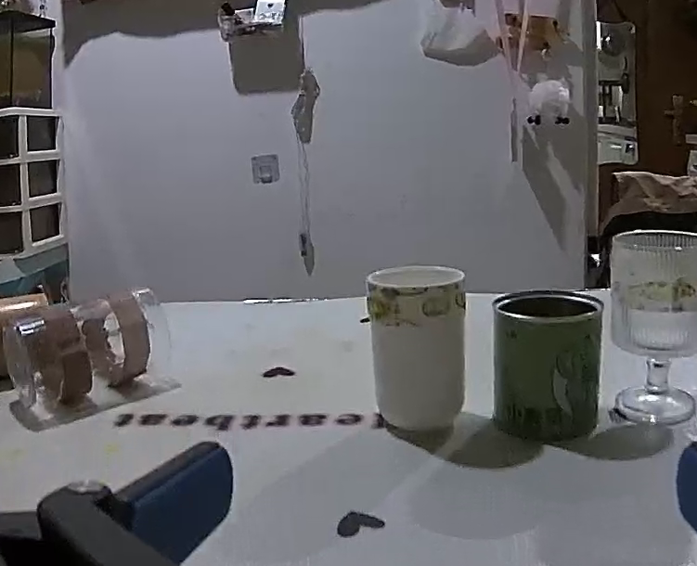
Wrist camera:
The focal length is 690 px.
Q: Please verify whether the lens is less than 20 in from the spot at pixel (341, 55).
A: no
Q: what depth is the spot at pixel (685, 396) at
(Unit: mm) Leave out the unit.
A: 446
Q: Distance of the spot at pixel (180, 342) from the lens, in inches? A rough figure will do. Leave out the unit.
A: 27
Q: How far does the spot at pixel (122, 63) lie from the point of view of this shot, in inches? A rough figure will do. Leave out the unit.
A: 54
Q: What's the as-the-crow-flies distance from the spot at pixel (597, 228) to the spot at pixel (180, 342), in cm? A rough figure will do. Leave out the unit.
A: 100
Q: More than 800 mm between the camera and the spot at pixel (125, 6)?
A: yes
